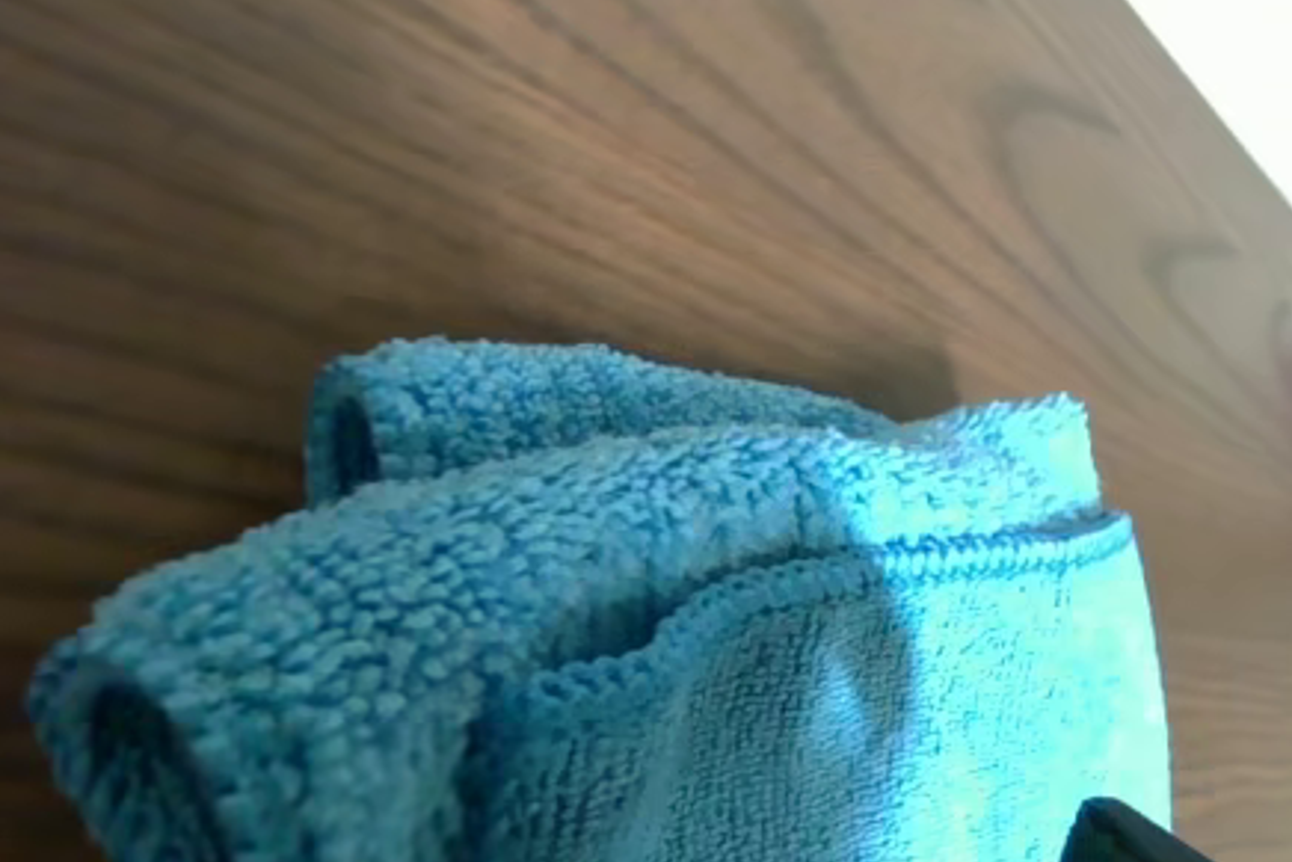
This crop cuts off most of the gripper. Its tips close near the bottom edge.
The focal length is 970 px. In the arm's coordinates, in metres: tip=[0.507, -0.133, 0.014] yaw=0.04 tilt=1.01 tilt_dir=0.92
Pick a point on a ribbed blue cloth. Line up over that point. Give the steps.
Ribbed blue cloth: pixel (611, 736)
Spot straight below the gripper: (690, 839)
Error right in the image ≈ -0.021 m
Error up in the image ≈ 0.010 m
Image right, in the arm's axes = (cos(yaw), sin(yaw)) = (cos(0.04), sin(0.04)) = (0.999, 0.040)
Image up, in the arm's axes = (-sin(yaw), cos(yaw)) = (-0.040, 0.999)
Move = error right × image right + error up × image up = -0.021 × (0.999, 0.040) + 0.010 × (-0.040, 0.999) = (-0.021, 0.009) m
New position = tip + move = (0.507, -0.133) + (-0.021, 0.009) = (0.486, -0.124) m
Length of the move = √((-0.021)² + 0.009²) = 0.023 m
Already lined up (within 0.02 m)? 0.023 ≥ 0.02, so no
